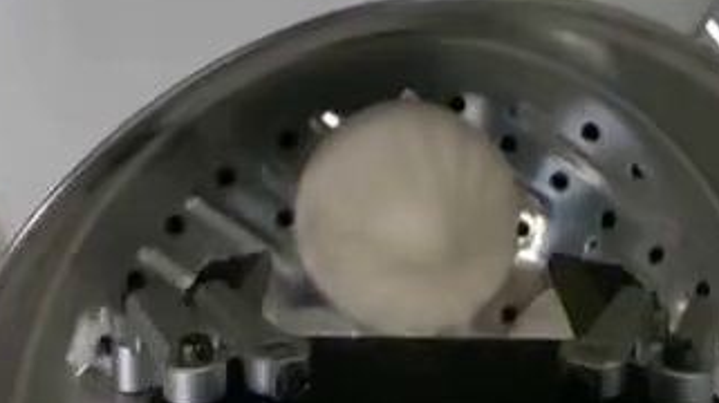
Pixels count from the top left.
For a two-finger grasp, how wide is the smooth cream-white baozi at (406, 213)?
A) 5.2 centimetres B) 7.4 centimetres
B
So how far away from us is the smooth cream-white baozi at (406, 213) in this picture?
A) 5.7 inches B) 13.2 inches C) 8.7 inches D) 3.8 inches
C
